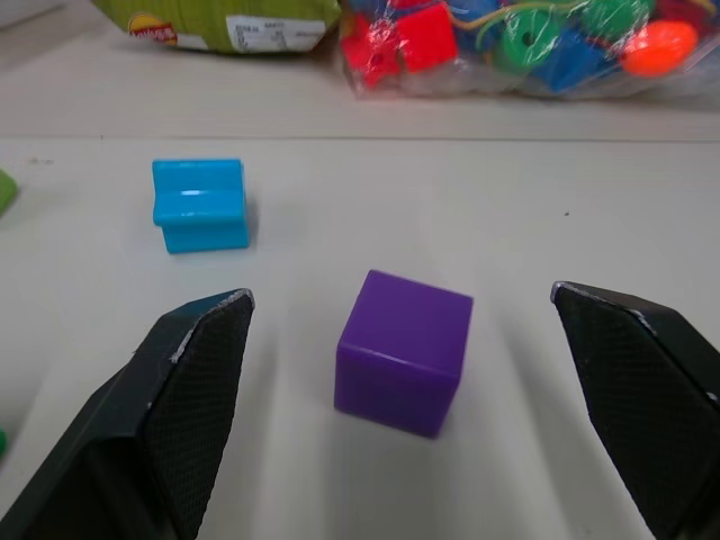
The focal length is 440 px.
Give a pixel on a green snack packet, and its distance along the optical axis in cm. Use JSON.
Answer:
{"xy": [215, 20], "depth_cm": 27.9}

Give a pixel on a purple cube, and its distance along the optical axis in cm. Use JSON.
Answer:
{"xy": [404, 352], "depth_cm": 10.1}

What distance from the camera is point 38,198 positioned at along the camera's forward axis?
0.588 ft

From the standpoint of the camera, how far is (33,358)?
12.0 cm

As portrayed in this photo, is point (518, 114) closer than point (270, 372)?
No

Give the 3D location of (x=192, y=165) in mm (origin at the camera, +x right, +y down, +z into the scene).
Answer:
(-58, -35, 152)

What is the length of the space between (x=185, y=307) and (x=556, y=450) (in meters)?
0.09

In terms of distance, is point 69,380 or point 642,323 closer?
point 642,323

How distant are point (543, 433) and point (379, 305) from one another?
54 millimetres

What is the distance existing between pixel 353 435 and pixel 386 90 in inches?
9.22

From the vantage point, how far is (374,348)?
0.330 ft

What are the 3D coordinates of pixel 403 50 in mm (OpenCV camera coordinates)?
(26, -129, 260)

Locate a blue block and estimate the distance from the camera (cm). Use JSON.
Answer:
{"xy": [200, 205], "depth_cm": 15.1}

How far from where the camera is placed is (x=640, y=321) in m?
0.07

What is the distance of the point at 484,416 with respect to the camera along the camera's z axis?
0.382 feet

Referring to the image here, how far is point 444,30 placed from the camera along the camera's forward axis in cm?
25.2

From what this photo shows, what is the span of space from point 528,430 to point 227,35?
0.956 ft

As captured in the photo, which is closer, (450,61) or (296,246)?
(296,246)

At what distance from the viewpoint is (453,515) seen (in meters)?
0.10

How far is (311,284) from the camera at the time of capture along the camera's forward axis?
0.489 ft
